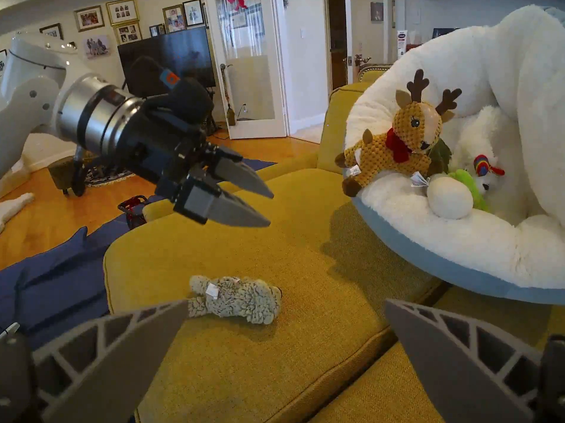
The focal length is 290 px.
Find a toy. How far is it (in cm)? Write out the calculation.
Pixel: (250, 298)
Edge pixels: (232, 316), (236, 277)
Size in the image = √((236 - 232)² + (316 - 277)²) = 39 px
Physical size ≈ 5.2 cm
Depth = focal length × physical size / size in the image = 290 × 5.2 / 39 = 38.7 cm
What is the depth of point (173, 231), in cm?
63.6
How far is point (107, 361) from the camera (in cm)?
6.6
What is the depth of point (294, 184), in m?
0.777
